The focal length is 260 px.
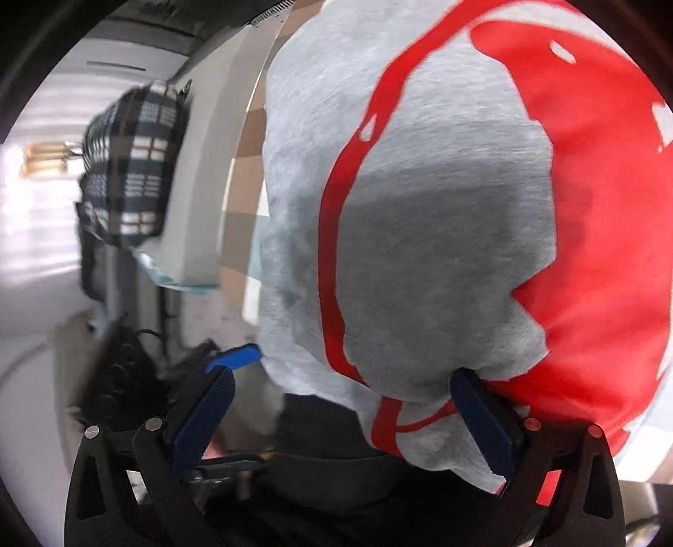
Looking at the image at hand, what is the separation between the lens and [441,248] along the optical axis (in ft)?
0.319

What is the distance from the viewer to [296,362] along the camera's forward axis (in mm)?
185

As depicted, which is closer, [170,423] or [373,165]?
[170,423]

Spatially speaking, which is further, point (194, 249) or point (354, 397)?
point (194, 249)

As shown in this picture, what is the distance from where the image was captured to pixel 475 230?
8.7cm

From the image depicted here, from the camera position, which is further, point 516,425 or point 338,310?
point 338,310

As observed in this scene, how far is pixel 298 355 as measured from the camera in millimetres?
183

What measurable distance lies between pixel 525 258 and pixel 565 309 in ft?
0.080

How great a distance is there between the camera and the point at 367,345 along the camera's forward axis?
13.3cm

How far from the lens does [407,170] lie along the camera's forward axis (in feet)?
0.327

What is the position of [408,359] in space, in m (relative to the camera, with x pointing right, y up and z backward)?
(0.031, -0.034, -0.119)

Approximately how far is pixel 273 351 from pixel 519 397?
0.560 ft

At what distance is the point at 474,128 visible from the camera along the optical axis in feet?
0.254

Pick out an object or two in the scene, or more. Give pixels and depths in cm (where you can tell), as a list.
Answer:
- sweatshirt (442, 253): 9.7 cm
- dark checked garment (135, 168)

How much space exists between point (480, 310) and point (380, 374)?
0.211 feet

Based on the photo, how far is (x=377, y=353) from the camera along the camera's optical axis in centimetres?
13.0

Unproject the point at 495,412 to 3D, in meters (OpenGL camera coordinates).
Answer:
(0.052, -0.042, -0.070)

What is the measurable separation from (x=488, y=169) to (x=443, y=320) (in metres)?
0.065
